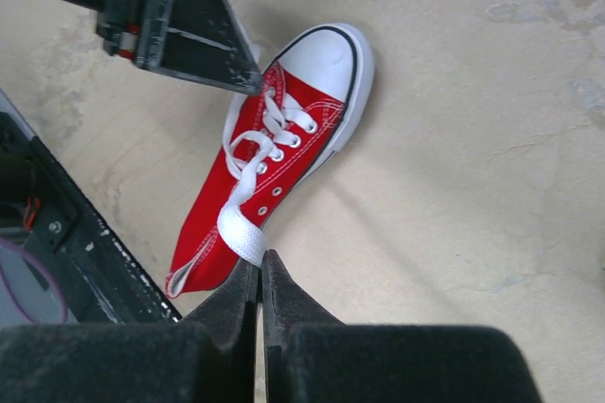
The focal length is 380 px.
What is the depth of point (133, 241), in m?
0.415
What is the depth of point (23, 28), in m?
0.482
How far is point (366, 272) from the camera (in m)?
0.310
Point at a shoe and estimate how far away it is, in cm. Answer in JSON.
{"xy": [291, 125], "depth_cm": 28.2}
